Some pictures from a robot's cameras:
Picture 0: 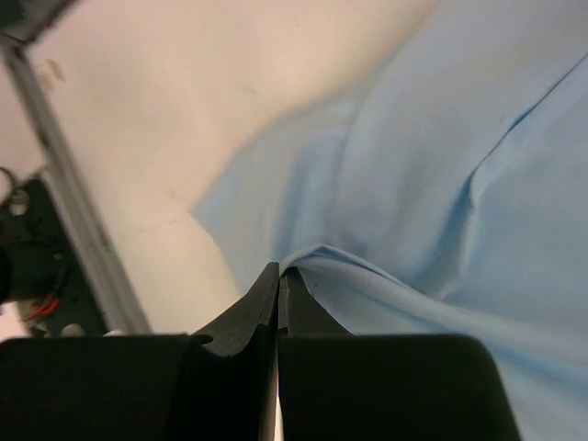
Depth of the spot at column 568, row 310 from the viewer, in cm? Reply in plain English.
The depth is 23.1 cm.
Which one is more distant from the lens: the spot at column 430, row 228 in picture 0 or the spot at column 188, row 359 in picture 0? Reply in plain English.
The spot at column 430, row 228 in picture 0 is more distant.
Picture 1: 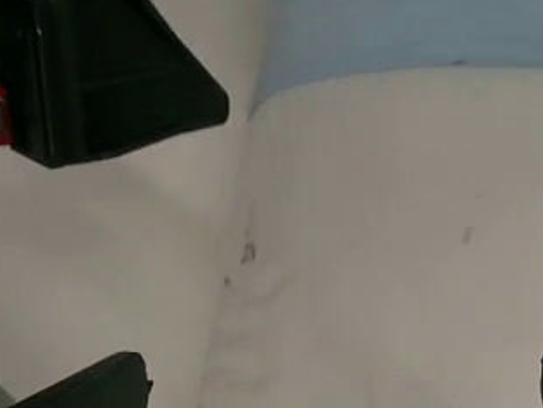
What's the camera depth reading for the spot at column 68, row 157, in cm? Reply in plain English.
That's 22.2 cm.
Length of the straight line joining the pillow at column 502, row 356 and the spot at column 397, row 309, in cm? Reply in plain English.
My estimate is 4.3 cm.
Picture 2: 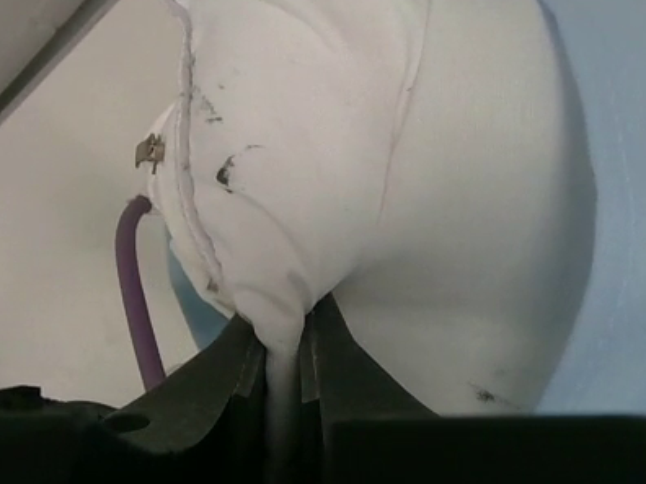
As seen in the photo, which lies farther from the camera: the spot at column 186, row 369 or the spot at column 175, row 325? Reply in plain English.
The spot at column 175, row 325 is deeper.
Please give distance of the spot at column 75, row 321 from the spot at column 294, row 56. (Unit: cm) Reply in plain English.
53.4 cm or so.
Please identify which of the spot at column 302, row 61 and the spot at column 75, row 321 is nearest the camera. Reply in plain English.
Pretty sure it's the spot at column 302, row 61.
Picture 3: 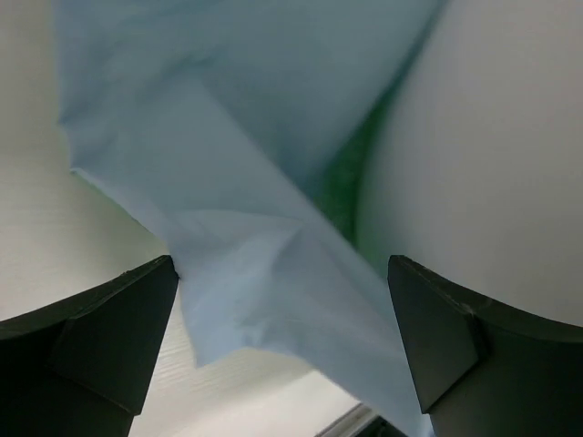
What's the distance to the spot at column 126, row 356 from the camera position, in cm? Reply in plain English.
That's 10.7 cm.
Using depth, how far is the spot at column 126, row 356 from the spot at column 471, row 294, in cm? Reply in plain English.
It comes to 10.2 cm.
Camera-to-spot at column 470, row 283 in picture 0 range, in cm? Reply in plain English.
I'd say 24.2 cm.
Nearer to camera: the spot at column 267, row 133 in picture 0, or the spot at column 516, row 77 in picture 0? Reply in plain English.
The spot at column 516, row 77 in picture 0 is closer.
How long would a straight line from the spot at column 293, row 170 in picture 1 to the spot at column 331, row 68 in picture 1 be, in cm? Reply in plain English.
About 4.6 cm apart.
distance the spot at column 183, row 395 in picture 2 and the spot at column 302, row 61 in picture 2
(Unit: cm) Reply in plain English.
Close to 7.1 cm.
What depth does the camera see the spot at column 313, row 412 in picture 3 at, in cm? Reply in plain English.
Roughly 43.0 cm.
